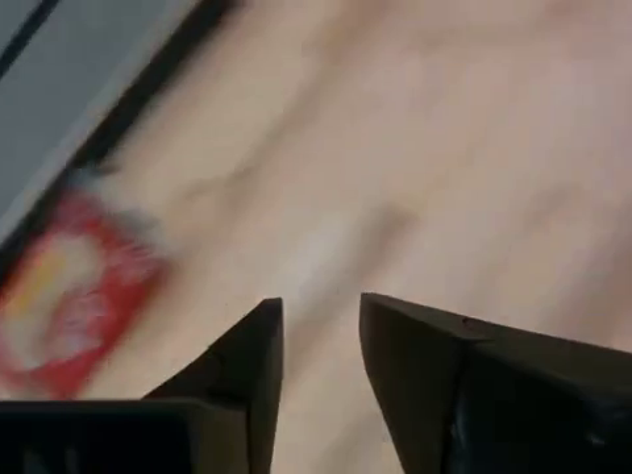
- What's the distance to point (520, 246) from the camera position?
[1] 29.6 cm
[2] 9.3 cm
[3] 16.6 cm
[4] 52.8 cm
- [1] 29.6 cm
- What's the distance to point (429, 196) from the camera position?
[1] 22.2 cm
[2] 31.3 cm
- [2] 31.3 cm
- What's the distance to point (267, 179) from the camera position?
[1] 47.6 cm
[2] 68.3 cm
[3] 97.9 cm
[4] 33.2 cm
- [4] 33.2 cm
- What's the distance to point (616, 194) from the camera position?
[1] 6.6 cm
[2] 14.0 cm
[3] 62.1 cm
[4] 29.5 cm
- [4] 29.5 cm
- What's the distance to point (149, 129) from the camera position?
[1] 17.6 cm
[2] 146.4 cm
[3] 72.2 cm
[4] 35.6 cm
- [4] 35.6 cm
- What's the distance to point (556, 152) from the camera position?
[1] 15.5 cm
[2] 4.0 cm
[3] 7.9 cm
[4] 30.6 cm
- [4] 30.6 cm
